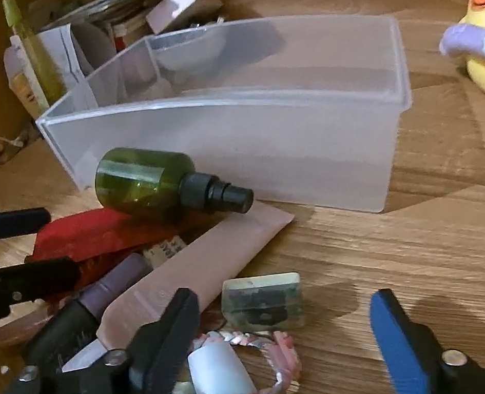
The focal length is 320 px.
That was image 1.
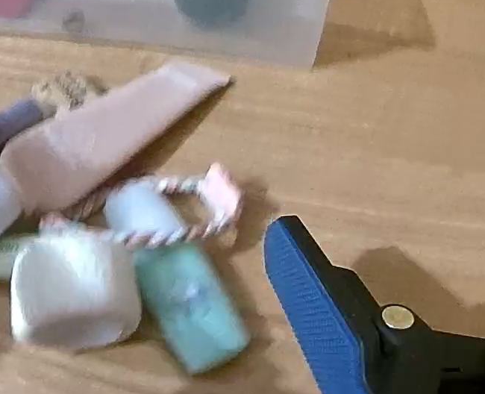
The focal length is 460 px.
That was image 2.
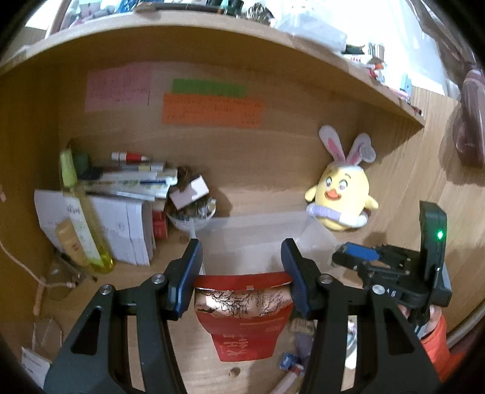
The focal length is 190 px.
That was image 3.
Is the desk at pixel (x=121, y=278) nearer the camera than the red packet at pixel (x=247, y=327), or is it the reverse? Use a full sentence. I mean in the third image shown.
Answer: Looking at the desk at pixel (x=121, y=278) and the red packet at pixel (x=247, y=327), the camera sits closer to the red packet.
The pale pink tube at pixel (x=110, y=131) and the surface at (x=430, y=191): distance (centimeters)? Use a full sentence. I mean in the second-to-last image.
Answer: The distance of the pale pink tube at pixel (x=110, y=131) from the surface at (x=430, y=191) is about 14.1 cm.
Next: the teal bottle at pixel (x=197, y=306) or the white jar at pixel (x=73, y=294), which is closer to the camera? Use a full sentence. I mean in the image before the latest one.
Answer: Comparing how far the teal bottle at pixel (x=197, y=306) and the white jar at pixel (x=73, y=294) are from the camera, the nearer is the white jar.
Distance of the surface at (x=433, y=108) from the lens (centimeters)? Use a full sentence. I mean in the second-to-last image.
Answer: The range from the camera to the surface at (x=433, y=108) is 22.3 cm.
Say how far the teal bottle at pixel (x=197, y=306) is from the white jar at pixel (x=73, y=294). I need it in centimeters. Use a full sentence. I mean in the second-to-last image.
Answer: A straight line from the teal bottle at pixel (x=197, y=306) to the white jar at pixel (x=73, y=294) would be 4.2 cm long.
